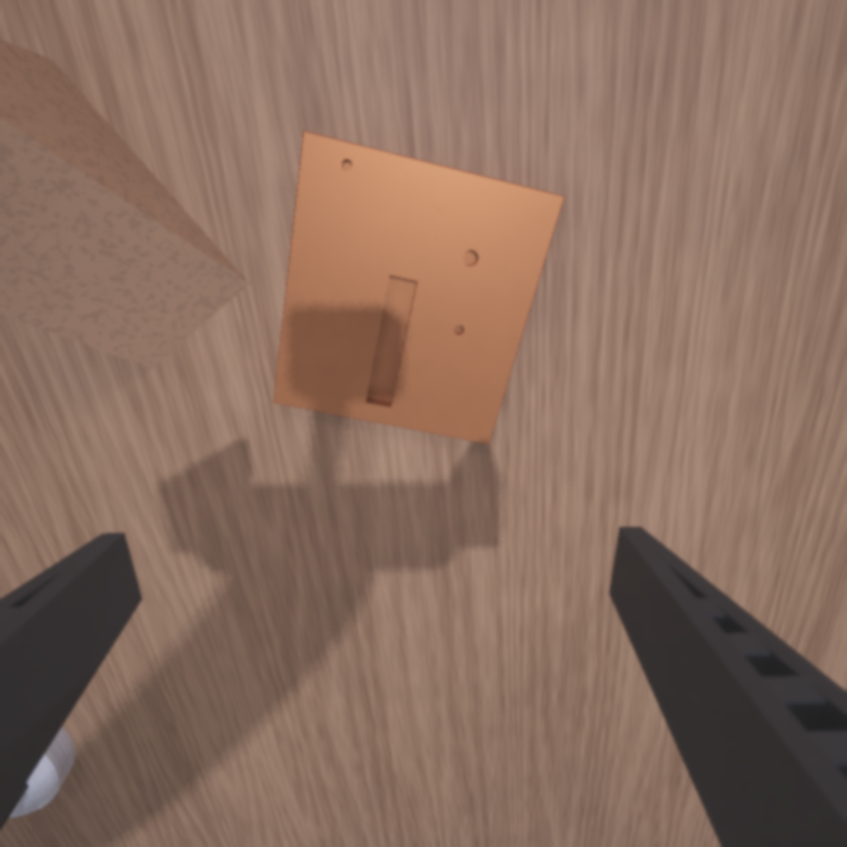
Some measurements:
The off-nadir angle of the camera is 24 degrees.
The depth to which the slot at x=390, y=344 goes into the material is 7 mm.
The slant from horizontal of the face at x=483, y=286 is 0 degrees.
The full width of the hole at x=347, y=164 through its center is 4 mm.
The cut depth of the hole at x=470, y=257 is 5 mm.
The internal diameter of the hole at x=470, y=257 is 6 mm.
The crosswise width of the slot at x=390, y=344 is 12 mm.
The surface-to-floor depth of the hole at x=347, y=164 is 4 mm.
